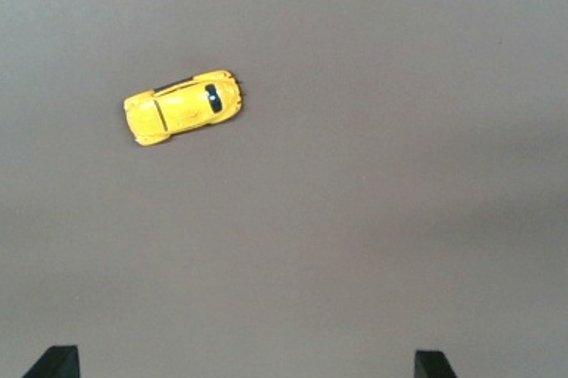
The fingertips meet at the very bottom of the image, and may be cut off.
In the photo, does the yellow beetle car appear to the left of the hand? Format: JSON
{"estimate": true}
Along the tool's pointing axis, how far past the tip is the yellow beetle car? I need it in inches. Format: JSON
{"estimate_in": 13.7}
